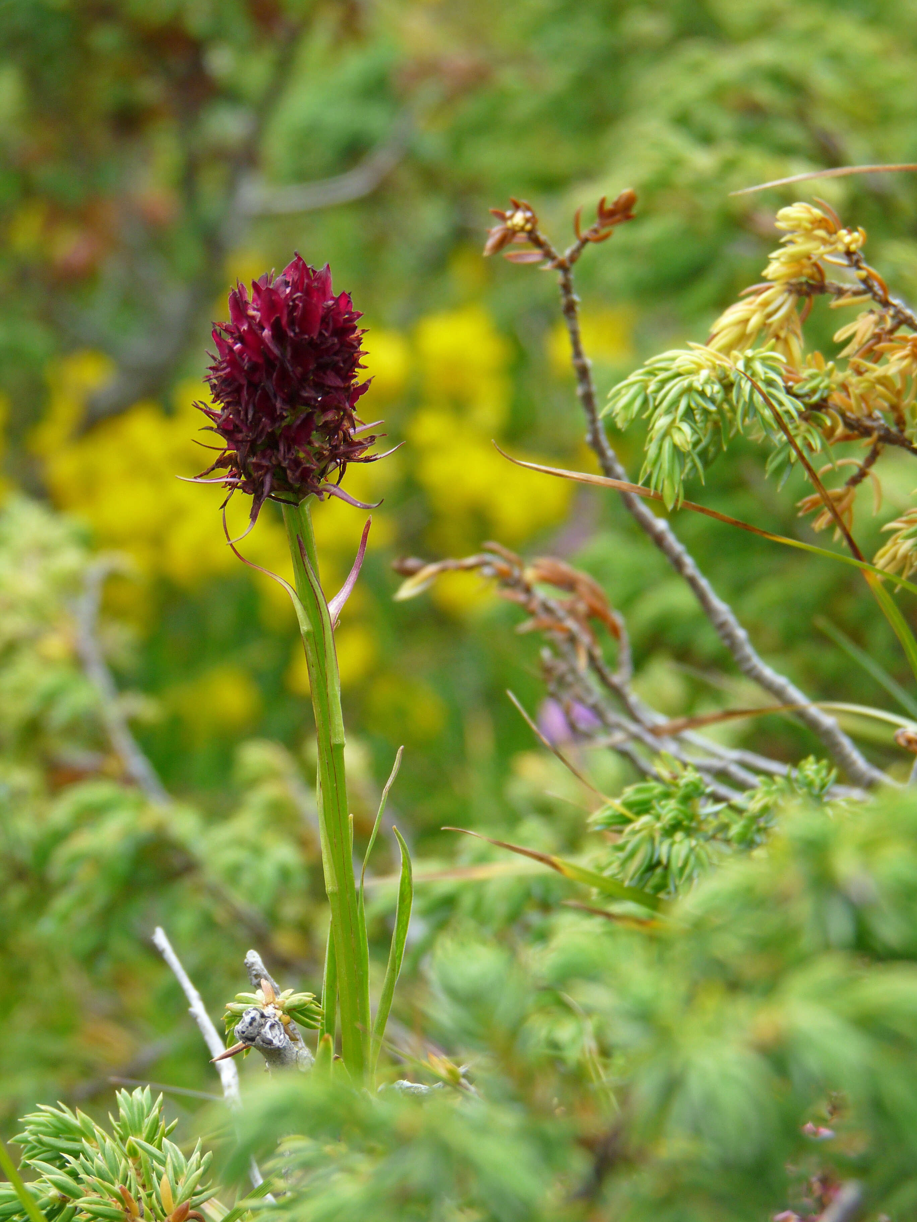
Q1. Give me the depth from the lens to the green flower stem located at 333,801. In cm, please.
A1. 13.4 centimeters

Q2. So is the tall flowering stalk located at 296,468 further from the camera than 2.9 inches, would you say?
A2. yep

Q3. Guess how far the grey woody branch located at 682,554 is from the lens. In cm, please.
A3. 16.7 centimeters

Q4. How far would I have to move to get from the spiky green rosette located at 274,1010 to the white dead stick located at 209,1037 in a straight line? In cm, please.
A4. 2.0 centimeters

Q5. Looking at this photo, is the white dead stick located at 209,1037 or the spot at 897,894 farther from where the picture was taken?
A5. the white dead stick located at 209,1037

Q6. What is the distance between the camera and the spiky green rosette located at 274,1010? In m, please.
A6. 0.136 meters

